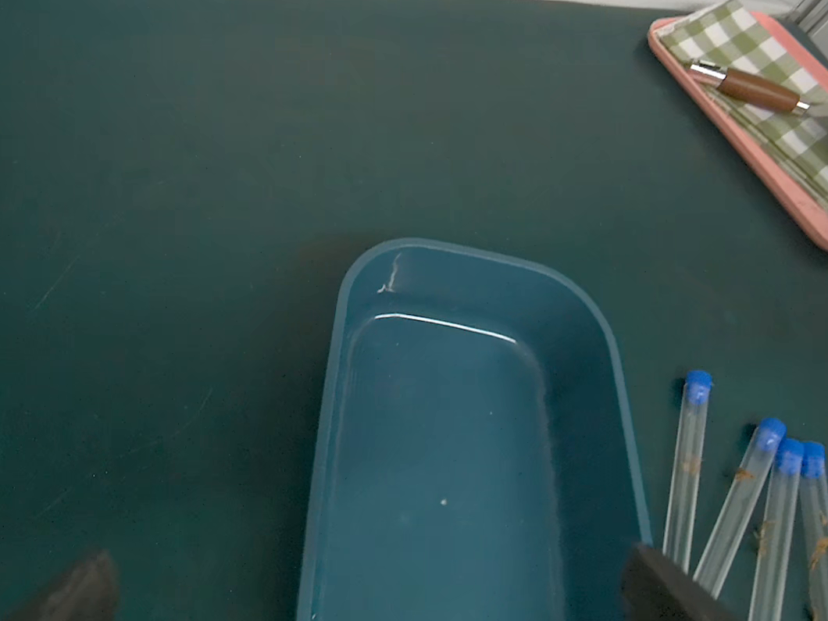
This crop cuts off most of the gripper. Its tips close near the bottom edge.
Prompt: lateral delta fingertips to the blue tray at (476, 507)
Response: It's 6.3 cm to the right.

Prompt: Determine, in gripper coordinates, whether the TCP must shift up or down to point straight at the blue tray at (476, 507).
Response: The gripper should go down.

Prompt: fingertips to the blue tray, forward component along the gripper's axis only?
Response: Approximately 15.3 cm.

